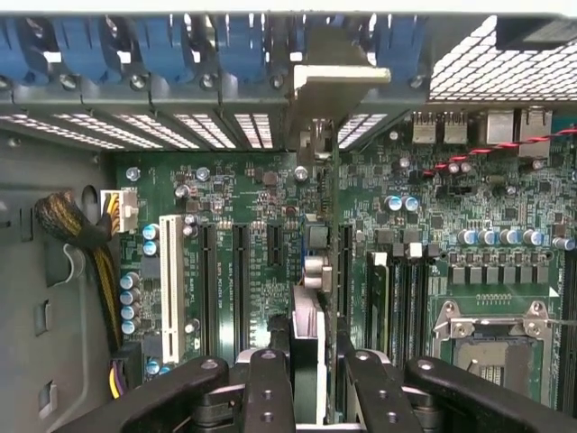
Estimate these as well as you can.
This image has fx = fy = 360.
Prompt: Estimate the camera's range to the gpu at <311, 271>.
a: 72 millimetres b: 37 millimetres c: 138 millimetres
Response: c

Prompt: How far is the surface at <181, 254> beyond the surface at <239, 84> as seen from the camera?
a: 107 millimetres b: 516 millimetres c: 235 millimetres
Response: a

Prompt: Can you measure the motherboard at <243, 180> to the gpu at <311, 271>?
a: 93 millimetres b: 178 millimetres c: 26 millimetres d: 49 millimetres
Response: a

Prompt: distance camera the surface at <359, 273>
a: 77 millimetres b: 217 millimetres c: 129 millimetres
Response: b

Prompt: What distance separates the motherboard at <243, 180> from the camera?
a: 55 millimetres b: 108 millimetres c: 213 millimetres
Response: c

Prompt: The surface at <172, 408> vs the surface at <185, 226>: is the first one nearer the camera?
a: No b: Yes
Response: b

